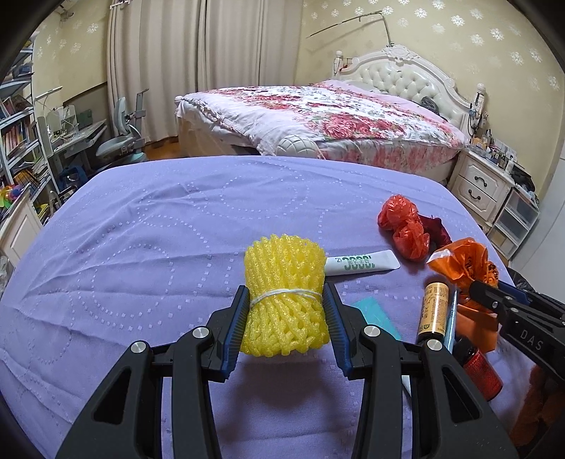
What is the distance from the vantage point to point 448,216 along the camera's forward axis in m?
0.264

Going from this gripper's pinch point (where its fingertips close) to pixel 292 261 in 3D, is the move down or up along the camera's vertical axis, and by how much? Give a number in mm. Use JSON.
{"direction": "up", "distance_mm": 22}

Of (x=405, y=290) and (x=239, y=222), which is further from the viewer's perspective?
(x=239, y=222)

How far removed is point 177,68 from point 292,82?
5.325 ft

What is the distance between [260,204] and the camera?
25.1cm

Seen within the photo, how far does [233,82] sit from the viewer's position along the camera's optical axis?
2.120 meters

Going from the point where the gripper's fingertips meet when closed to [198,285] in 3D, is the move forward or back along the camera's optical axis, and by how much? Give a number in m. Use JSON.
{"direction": "forward", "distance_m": 0.035}

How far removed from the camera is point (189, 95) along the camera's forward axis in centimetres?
131.0

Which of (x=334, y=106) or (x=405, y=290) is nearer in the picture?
(x=405, y=290)

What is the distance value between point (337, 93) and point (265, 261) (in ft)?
6.743

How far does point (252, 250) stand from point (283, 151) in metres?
0.345

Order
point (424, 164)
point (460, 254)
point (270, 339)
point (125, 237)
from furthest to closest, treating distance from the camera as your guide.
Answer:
point (424, 164) → point (125, 237) → point (460, 254) → point (270, 339)

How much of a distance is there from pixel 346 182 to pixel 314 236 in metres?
0.132

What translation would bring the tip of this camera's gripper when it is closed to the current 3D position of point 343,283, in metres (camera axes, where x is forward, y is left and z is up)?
(0.045, -0.049, -0.004)

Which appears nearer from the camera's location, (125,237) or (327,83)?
(125,237)

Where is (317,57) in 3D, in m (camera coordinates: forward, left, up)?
(2.283, -0.459, 2.590)

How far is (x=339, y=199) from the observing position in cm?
27.0

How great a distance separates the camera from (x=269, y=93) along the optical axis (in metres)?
1.052

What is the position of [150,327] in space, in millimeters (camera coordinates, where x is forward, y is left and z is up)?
(132, 104, -69)

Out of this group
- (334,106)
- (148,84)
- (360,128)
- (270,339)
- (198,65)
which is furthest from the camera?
(198,65)

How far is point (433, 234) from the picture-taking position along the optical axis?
0.203m

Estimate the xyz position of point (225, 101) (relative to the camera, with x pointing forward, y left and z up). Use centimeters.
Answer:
(77.9, 26.0, 58.6)

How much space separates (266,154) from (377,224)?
32.6 centimetres

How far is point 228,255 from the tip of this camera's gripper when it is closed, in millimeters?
83

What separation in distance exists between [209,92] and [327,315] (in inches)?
62.93

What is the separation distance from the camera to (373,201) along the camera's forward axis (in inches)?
10.74

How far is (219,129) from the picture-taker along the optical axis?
2.178 feet
